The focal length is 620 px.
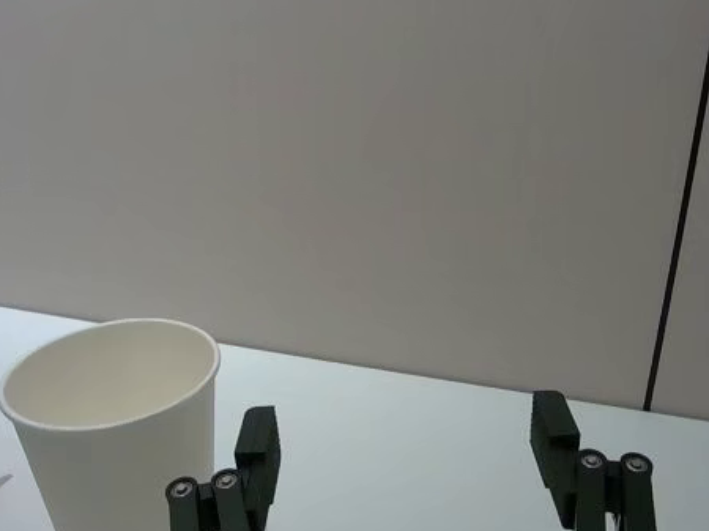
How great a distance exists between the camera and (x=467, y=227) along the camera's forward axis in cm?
39.8

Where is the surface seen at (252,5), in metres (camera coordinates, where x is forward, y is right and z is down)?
(0.387, -0.064, -0.164)

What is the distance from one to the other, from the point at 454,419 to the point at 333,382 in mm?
92

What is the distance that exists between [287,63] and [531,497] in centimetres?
30.1

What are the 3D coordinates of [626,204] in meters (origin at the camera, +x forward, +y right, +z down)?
(0.360, 0.162, -0.037)

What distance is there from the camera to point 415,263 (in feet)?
1.38

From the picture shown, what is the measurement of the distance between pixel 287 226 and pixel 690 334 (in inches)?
10.84

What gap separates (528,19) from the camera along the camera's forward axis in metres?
0.34

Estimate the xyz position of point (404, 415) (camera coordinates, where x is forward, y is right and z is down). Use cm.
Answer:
(41.9, 3.4, 10.0)

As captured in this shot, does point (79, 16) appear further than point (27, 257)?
No

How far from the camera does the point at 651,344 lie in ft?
1.28

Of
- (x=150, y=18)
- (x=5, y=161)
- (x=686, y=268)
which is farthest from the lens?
(x=5, y=161)

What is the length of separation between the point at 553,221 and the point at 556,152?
4.4 cm

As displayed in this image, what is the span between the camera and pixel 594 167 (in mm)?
358

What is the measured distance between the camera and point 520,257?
0.40 meters

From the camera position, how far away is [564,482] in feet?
0.47

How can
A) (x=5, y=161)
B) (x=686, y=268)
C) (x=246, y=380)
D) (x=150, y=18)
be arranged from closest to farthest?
(x=686, y=268), (x=150, y=18), (x=246, y=380), (x=5, y=161)

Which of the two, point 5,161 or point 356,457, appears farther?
point 5,161

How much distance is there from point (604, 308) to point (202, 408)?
0.26m

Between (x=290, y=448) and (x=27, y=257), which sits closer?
(x=290, y=448)

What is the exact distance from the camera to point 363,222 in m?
0.42

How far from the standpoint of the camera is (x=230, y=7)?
1.285 ft

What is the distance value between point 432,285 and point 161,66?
0.24 m
